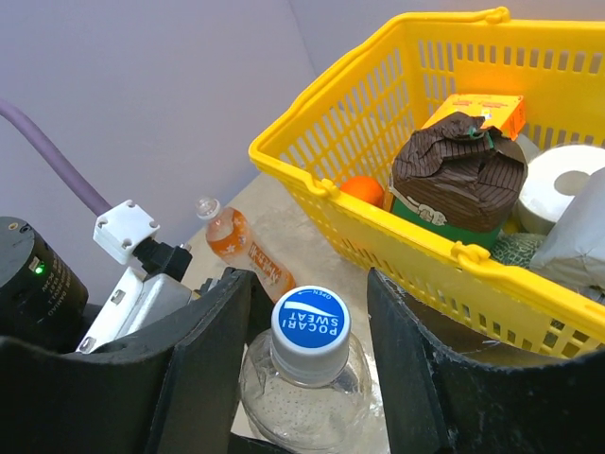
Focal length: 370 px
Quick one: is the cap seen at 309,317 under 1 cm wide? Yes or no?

No

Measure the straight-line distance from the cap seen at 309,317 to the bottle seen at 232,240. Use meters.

Approximately 0.350 m

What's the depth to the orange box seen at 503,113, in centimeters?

Approximately 45.9 cm

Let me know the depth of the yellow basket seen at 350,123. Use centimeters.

Approximately 52.8 cm

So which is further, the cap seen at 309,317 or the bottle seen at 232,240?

The bottle

